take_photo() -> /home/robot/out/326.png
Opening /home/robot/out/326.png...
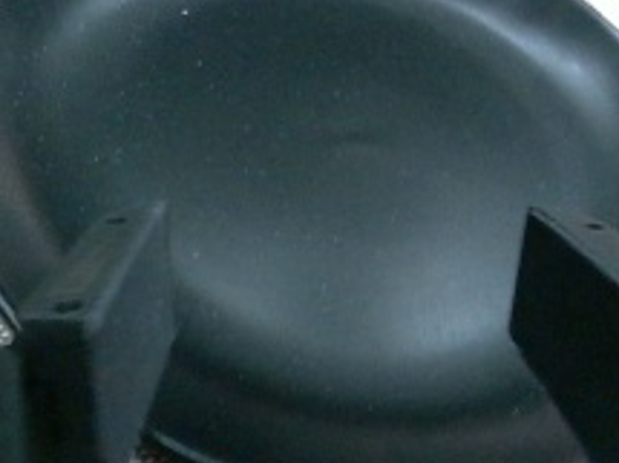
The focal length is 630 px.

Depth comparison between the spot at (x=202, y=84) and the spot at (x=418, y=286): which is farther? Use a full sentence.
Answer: Of the pair the spot at (x=202, y=84) and the spot at (x=418, y=286), the one farther out is the spot at (x=202, y=84).
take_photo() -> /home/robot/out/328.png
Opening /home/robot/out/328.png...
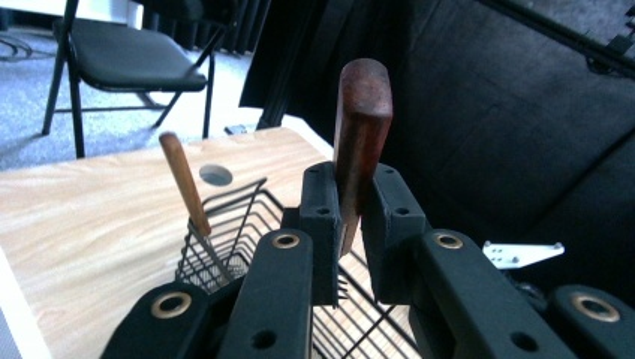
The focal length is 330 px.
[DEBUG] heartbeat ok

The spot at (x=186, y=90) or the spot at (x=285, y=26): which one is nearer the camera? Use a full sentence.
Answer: Measured from the camera, the closer of the spot at (x=186, y=90) and the spot at (x=285, y=26) is the spot at (x=186, y=90).
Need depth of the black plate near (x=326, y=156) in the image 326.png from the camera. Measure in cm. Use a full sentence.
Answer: From where the picture was taken, the black plate near (x=326, y=156) in the image 326.png is about 18.5cm away.
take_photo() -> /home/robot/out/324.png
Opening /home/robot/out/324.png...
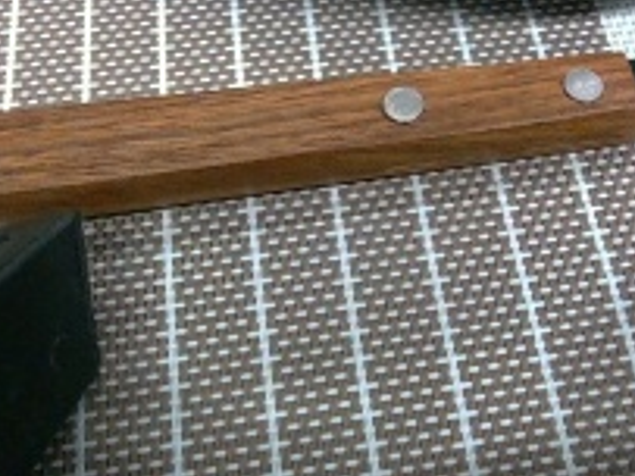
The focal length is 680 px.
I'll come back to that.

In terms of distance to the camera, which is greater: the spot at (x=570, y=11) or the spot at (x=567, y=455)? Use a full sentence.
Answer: Looking at the spot at (x=570, y=11) and the spot at (x=567, y=455), the one further back is the spot at (x=570, y=11).
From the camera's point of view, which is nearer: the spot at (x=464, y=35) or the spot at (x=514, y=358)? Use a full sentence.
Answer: When the spot at (x=464, y=35) and the spot at (x=514, y=358) are compared by distance to the camera, the closer is the spot at (x=514, y=358).
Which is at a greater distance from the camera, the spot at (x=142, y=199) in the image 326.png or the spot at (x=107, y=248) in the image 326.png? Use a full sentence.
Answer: From the camera's viewpoint, the farther of the spot at (x=142, y=199) in the image 326.png and the spot at (x=107, y=248) in the image 326.png is the spot at (x=142, y=199) in the image 326.png.
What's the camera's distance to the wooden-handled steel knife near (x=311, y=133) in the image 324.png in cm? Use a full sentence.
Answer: Looking through the camera, the wooden-handled steel knife near (x=311, y=133) in the image 324.png is about 9.6cm away.
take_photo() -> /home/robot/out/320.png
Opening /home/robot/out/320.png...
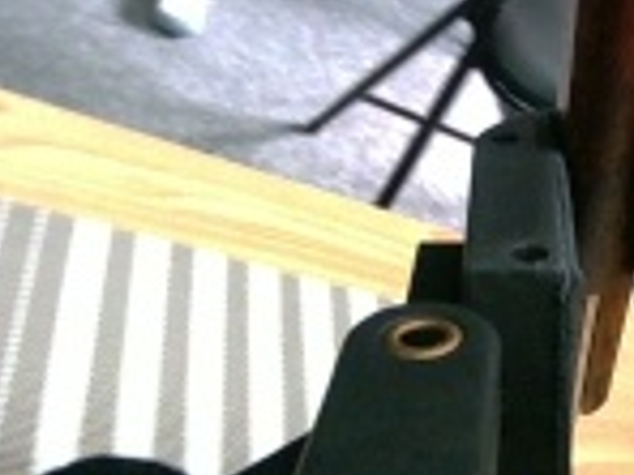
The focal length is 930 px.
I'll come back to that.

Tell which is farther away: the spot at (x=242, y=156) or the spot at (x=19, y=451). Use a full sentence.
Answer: Of the spot at (x=242, y=156) and the spot at (x=19, y=451), the more distant from the viewpoint is the spot at (x=242, y=156).
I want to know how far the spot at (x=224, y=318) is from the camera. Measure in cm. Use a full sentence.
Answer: The spot at (x=224, y=318) sits 36.9cm from the camera.
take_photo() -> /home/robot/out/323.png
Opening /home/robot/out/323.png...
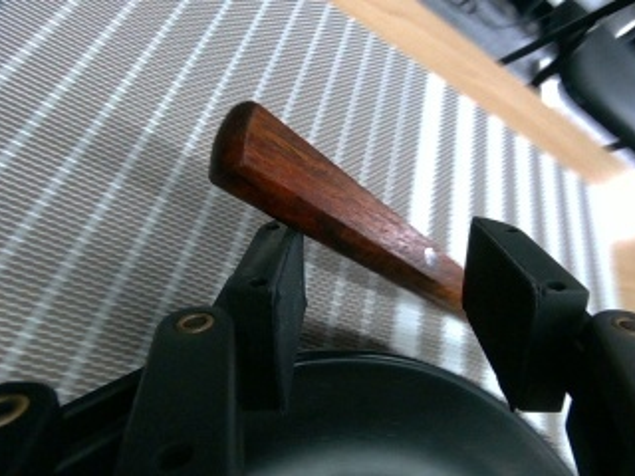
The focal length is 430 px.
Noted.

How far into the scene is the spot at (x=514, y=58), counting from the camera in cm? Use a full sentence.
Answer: Looking through the camera, the spot at (x=514, y=58) is about 102.2cm away.
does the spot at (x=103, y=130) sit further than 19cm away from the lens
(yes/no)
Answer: no
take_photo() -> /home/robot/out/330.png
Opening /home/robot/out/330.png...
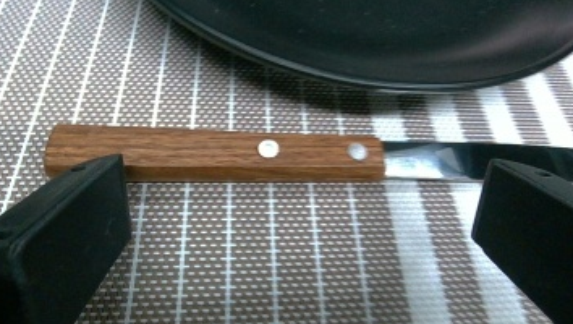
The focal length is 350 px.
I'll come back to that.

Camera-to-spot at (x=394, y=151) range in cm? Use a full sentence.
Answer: Looking through the camera, the spot at (x=394, y=151) is about 12.0cm away.
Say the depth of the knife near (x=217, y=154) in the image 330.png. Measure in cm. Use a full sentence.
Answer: The knife near (x=217, y=154) in the image 330.png sits 10.0cm from the camera.
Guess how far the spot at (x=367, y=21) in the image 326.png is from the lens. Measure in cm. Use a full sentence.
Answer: The spot at (x=367, y=21) in the image 326.png appears at a camera distance of 22.2cm.
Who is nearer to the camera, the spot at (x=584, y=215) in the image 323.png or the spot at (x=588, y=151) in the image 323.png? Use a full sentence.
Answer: From the camera's viewpoint, the closer of the spot at (x=584, y=215) in the image 323.png and the spot at (x=588, y=151) in the image 323.png is the spot at (x=584, y=215) in the image 323.png.
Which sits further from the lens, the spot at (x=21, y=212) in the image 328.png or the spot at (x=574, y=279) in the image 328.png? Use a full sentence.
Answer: When the spot at (x=574, y=279) in the image 328.png and the spot at (x=21, y=212) in the image 328.png are compared by camera distance, the farther is the spot at (x=574, y=279) in the image 328.png.
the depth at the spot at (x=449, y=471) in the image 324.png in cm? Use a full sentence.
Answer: Seen from the camera, the spot at (x=449, y=471) in the image 324.png lies at a depth of 9.0cm.
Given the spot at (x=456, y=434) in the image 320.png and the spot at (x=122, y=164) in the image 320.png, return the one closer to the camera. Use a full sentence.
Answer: In the comparison between the spot at (x=456, y=434) in the image 320.png and the spot at (x=122, y=164) in the image 320.png, the closer to the camera is the spot at (x=456, y=434) in the image 320.png.
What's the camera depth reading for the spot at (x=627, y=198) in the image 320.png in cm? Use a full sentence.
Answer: Looking through the camera, the spot at (x=627, y=198) in the image 320.png is about 9.1cm away.
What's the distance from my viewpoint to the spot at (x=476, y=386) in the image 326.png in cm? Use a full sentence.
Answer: In camera coordinates, the spot at (x=476, y=386) in the image 326.png has a depth of 14.7cm.
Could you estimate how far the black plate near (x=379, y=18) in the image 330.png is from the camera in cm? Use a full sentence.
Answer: The range from the camera to the black plate near (x=379, y=18) in the image 330.png is 14.1cm.
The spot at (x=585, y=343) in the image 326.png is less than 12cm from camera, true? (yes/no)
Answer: yes
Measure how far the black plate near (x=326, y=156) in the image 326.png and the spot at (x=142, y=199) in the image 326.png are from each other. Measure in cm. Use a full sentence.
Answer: A straight line from the black plate near (x=326, y=156) in the image 326.png to the spot at (x=142, y=199) in the image 326.png would be 5.5cm long.
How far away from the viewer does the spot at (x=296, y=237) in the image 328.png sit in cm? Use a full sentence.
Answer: The spot at (x=296, y=237) in the image 328.png appears at a camera distance of 7.3cm.
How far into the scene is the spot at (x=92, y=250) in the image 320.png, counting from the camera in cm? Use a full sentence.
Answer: Judging by eye, the spot at (x=92, y=250) in the image 320.png is 36.4cm from the camera.
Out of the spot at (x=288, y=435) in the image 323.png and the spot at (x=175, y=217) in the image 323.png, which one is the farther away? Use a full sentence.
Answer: Of the spot at (x=288, y=435) in the image 323.png and the spot at (x=175, y=217) in the image 323.png, the more distant from the viewpoint is the spot at (x=175, y=217) in the image 323.png.
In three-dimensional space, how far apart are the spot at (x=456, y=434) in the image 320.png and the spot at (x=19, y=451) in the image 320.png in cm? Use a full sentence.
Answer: The distance separating the spot at (x=456, y=434) in the image 320.png and the spot at (x=19, y=451) in the image 320.png is roughly 26.2cm.
